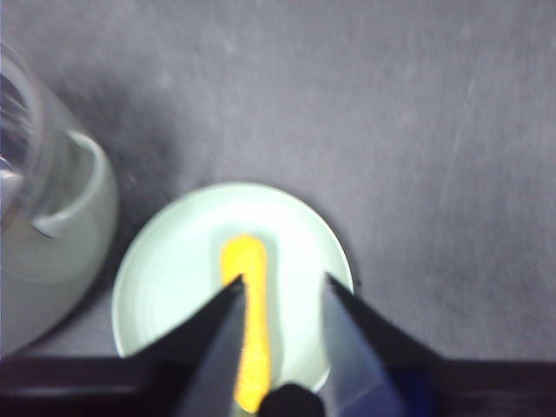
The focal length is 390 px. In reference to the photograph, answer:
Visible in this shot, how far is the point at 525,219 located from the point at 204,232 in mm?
305

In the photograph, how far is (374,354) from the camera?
0.265 ft

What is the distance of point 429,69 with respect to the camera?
0.456m

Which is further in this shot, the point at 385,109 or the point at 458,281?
the point at 385,109

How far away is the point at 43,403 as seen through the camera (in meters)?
0.053

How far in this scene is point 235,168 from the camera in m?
0.412

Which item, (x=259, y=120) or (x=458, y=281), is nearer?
(x=458, y=281)

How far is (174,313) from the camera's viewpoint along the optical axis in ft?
1.134

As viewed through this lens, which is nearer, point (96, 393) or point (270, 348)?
point (96, 393)

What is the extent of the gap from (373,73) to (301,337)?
307 mm

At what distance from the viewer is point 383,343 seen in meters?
0.085

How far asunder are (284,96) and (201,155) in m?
0.118

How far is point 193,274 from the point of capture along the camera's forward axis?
36.0 centimetres

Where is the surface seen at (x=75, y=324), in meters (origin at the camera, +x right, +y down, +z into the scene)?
(-0.186, 0.104, 0.350)

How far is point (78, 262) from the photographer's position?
1.024 ft

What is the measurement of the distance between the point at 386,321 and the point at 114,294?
11.59 inches

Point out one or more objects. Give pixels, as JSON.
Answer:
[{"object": "corn", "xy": [250, 305]}]

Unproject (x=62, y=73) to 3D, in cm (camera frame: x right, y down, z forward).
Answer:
(-27.0, -16.3, 47.8)
